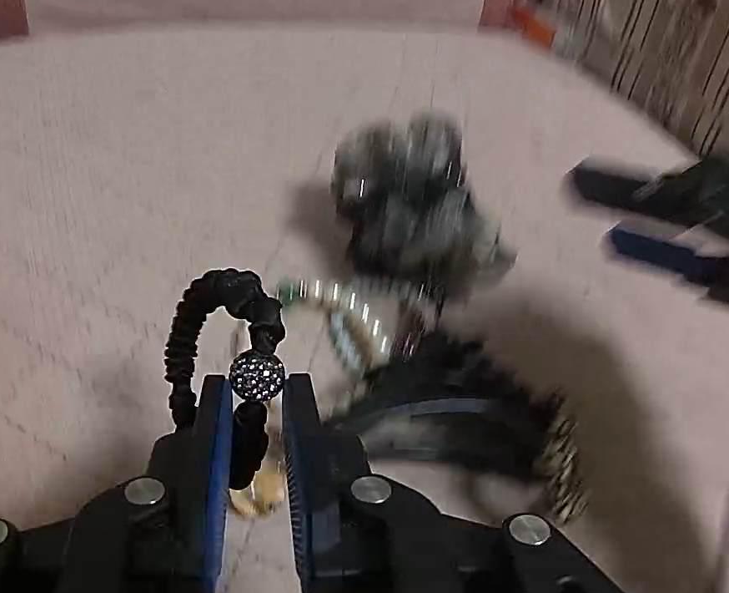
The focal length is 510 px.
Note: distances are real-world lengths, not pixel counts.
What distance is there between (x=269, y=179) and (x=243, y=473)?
0.682ft

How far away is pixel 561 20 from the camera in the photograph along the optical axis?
2.247ft

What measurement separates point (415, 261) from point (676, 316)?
217 millimetres

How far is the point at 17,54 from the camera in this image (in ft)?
1.109

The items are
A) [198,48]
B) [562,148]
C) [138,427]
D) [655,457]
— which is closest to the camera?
[138,427]

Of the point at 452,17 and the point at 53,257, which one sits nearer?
the point at 53,257

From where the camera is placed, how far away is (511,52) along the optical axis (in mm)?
647

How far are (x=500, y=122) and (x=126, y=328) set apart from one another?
0.382m

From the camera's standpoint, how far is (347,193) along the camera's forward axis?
0.255m

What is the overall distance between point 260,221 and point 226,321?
71 mm

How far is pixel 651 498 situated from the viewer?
214mm

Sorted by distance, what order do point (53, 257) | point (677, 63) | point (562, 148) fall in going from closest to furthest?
1. point (53, 257)
2. point (562, 148)
3. point (677, 63)

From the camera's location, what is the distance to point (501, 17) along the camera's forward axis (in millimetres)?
706

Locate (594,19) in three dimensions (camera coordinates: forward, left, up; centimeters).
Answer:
(66.1, -38.1, 41.0)

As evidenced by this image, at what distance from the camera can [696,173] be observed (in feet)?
0.498

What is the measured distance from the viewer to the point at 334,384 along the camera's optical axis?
0.212 m

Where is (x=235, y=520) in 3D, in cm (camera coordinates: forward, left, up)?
(16.0, 4.1, -7.7)

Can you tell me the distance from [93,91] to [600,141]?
1.622 ft

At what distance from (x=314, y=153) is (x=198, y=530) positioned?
28.9 cm

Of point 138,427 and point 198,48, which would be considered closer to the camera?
point 138,427

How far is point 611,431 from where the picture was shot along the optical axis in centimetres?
23.6

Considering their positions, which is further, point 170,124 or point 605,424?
point 170,124

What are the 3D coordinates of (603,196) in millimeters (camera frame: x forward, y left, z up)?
(185, -96, 37)
